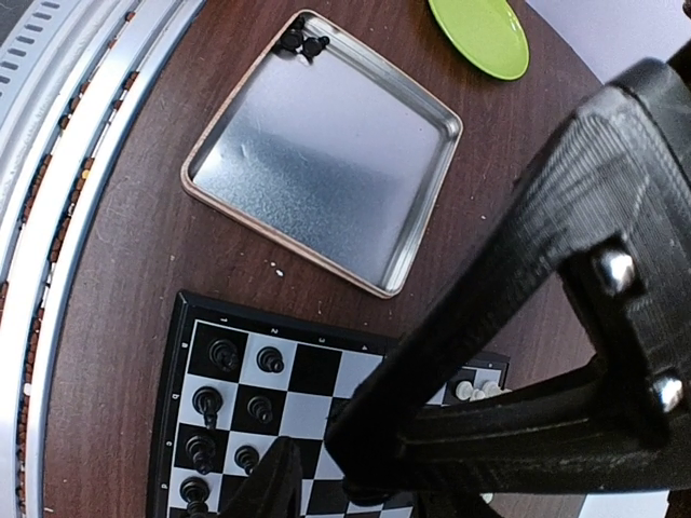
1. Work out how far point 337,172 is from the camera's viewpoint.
About 25.5 cm.
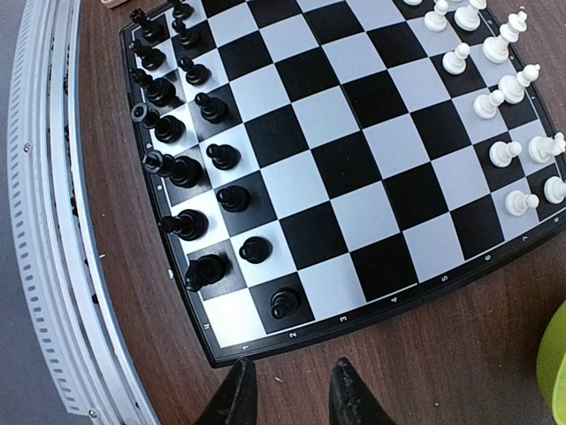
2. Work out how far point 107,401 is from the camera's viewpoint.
About 20.7 cm.
